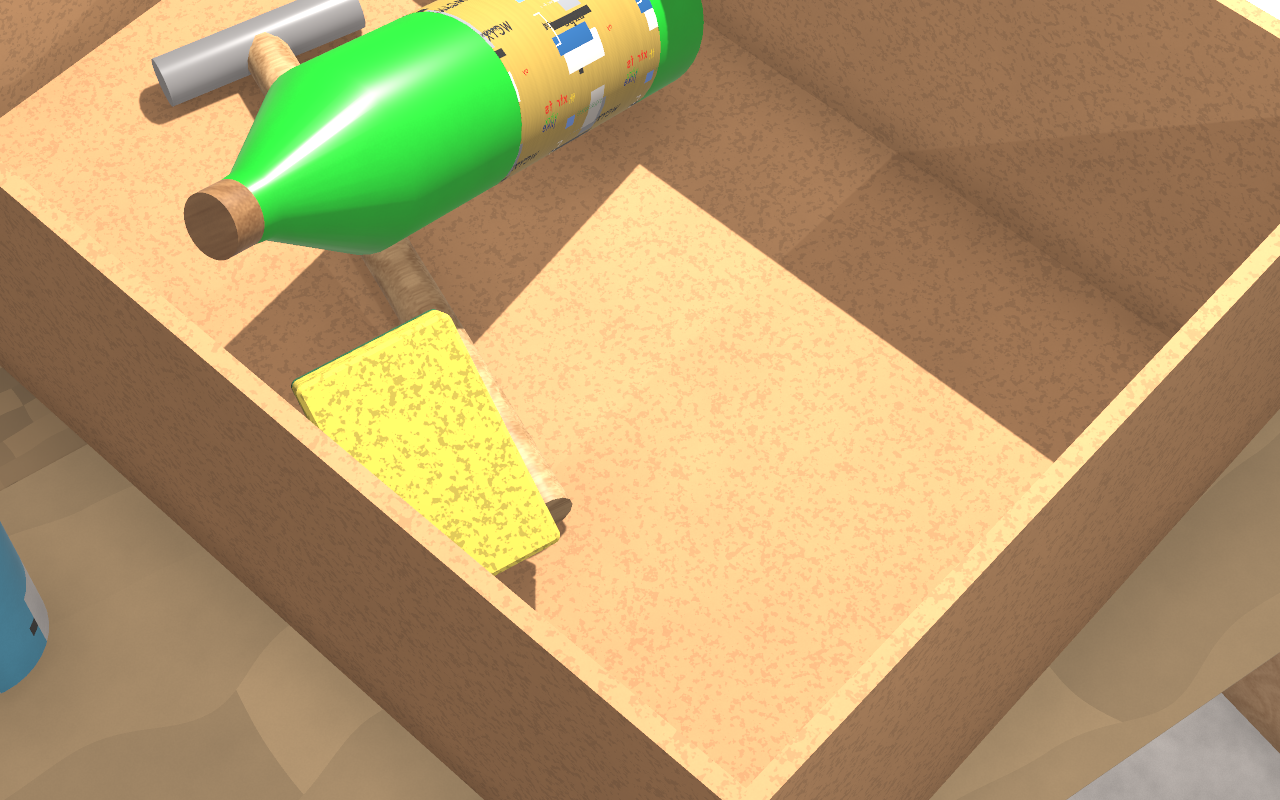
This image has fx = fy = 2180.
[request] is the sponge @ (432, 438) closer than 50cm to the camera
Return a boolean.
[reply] false
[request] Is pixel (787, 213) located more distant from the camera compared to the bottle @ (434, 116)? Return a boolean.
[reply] true
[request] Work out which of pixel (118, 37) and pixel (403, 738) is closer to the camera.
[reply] pixel (403, 738)
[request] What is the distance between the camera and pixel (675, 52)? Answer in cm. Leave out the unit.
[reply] 108.2
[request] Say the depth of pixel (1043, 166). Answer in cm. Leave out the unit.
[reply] 103.6
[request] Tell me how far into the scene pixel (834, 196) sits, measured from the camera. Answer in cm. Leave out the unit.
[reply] 110.2
